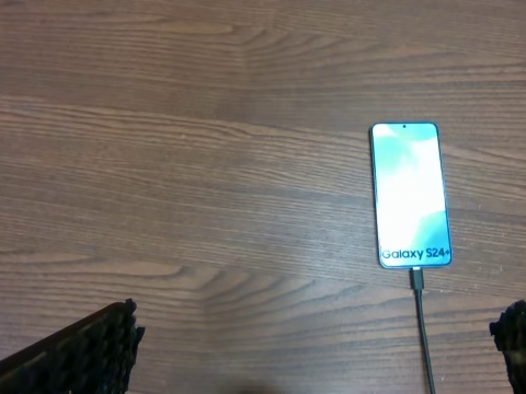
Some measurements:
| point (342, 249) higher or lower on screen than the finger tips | Higher. |
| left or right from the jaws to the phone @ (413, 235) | Right. |
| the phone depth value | 15 inches. |
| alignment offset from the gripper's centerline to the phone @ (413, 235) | Right: 4 inches; down: 5 inches. |
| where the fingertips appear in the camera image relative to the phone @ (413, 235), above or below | Below. |
